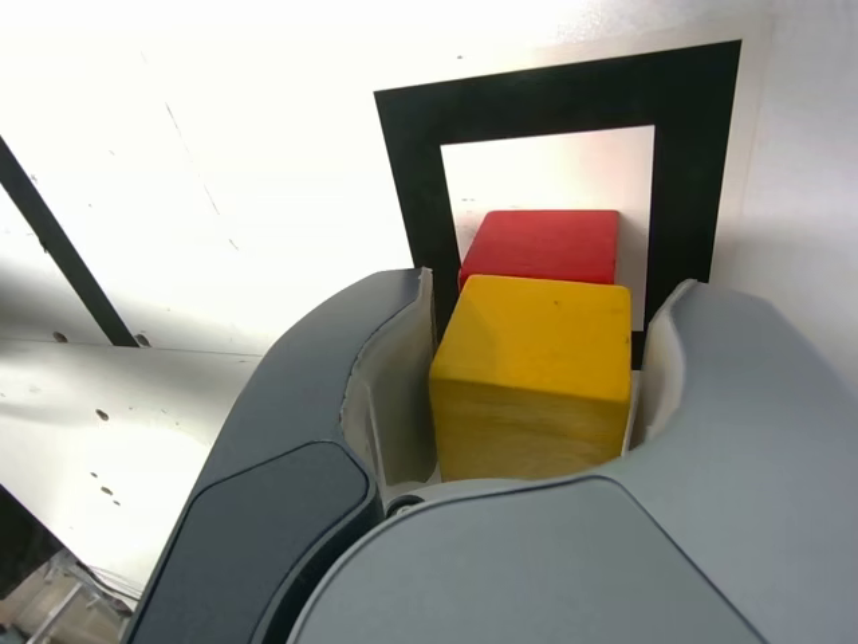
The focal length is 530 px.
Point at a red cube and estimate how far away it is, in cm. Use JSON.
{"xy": [542, 246], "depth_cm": 14.7}
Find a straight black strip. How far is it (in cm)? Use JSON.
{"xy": [52, 240], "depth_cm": 24.7}
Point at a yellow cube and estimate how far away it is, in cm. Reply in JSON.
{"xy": [534, 377], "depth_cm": 10.3}
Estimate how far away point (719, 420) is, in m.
0.07
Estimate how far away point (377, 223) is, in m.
0.19
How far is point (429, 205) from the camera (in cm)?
17.6
